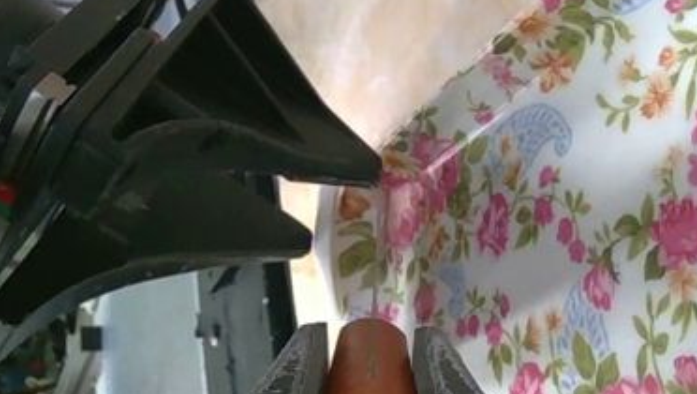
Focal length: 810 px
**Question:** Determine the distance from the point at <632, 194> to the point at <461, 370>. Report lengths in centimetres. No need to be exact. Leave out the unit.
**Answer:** 10

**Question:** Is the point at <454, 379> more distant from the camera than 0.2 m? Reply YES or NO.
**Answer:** NO

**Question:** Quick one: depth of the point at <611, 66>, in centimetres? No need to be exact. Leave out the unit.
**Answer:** 21

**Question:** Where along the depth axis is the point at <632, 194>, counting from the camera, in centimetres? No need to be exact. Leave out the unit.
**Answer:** 20

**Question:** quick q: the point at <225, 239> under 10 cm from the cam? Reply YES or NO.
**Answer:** NO

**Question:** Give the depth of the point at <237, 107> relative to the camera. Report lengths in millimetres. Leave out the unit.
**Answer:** 249

